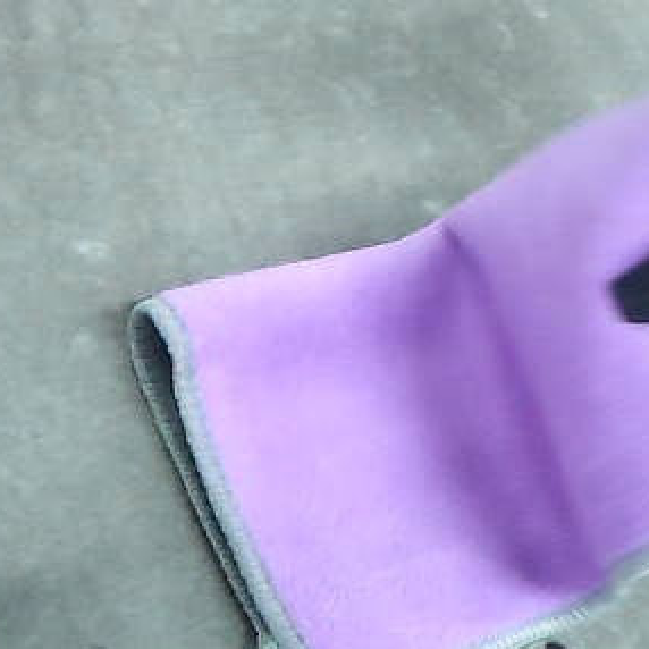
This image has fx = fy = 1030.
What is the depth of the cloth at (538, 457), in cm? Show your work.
Actual size ≈ 12.8 cm
Edge pixels: (438, 219), (597, 598)
Apparent size = √((597 - 438)² + (598 - 219)²) = 411 px
Distance from the camera = focal length × actual size / apparent size = 1030 × 12.8 / 411 = 32.1 cm
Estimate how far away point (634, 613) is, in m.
0.329
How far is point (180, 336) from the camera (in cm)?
27.5
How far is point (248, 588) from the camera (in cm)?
27.8
